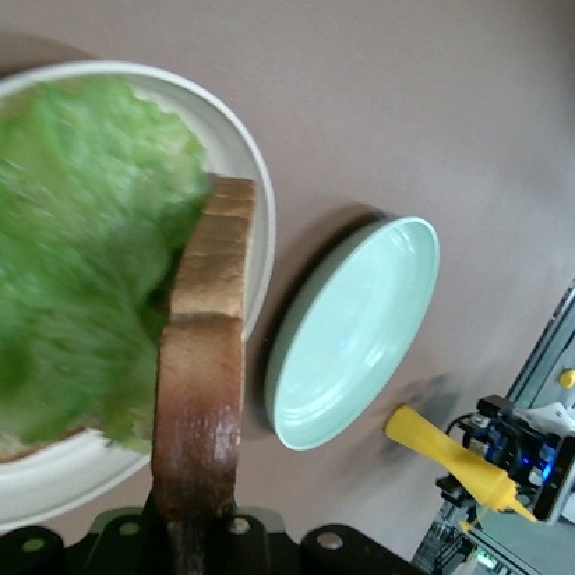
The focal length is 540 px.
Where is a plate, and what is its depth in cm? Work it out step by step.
Location: (351, 324)
Edges: (279, 436), (418, 217)
Size in the image = √((418 - 279)² + (436 - 217)²) = 259 px
Actual size ≈ 19.4 cm
Depth = focal length · actual size / size in the image = 540 · 19.4 / 259 = 40.4 cm
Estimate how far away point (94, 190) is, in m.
0.139
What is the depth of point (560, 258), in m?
1.005
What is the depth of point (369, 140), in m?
0.351
